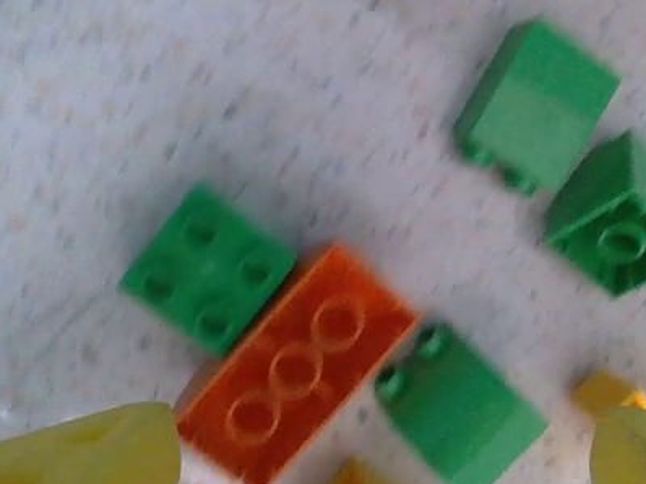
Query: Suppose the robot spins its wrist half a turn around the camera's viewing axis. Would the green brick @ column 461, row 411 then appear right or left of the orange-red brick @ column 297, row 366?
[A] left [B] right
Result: [A] left
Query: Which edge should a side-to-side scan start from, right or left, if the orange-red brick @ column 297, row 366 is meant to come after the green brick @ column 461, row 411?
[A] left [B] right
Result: [B] right
